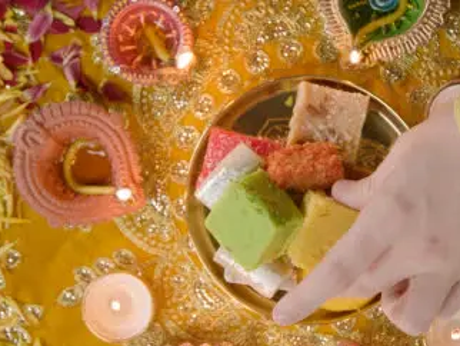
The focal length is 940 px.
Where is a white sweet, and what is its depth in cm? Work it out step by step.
Location: (257, 276)
Edges: (215, 260), (295, 285)
Size in the image = sqrt((295 - 215)^2 + (285 - 260)^2) = 84 px
True size ≈ 4.2 cm
Distance from the camera = focal length * true size / size in the image = 940 * 4.2 / 84 = 47.0 cm
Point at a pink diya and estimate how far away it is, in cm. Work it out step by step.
Location: (59, 159)
Edges: (20, 125), (137, 209)
Size in the image = sqrt((137 - 20)^2 + (209 - 125)^2) = 144 px
True size ≈ 7.6 cm
Distance from the camera = focal length * true size / size in the image = 940 * 7.6 / 144 = 49.6 cm
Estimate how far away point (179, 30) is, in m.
0.50
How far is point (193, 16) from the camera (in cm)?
51.0
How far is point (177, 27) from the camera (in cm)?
49.9
